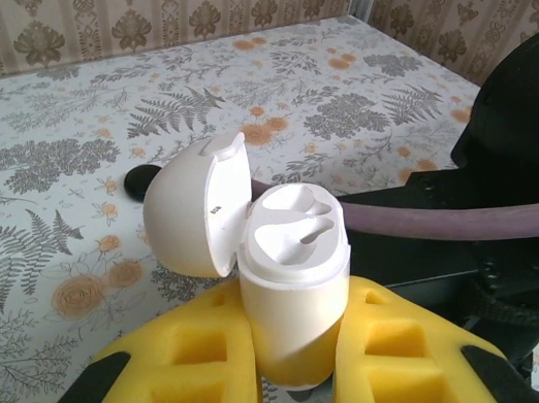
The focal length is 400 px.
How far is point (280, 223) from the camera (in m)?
0.076
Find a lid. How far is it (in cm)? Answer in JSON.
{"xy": [197, 199], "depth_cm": 6.5}
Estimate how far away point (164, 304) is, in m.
0.352
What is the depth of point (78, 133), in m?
0.500
